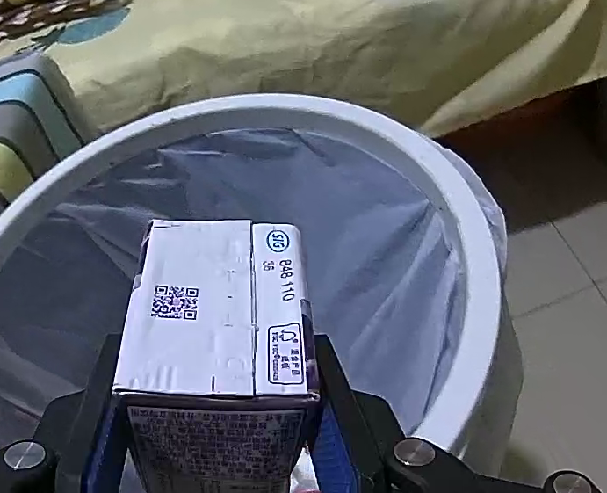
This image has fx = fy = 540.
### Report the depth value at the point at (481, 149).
98.1 centimeters

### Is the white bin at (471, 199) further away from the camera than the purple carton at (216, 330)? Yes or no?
yes

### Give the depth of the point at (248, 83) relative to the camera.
54.5 centimeters

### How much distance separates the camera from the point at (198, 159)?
29.5 centimeters

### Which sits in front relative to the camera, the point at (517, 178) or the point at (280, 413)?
the point at (280, 413)

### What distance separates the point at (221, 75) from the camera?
53.7 centimeters

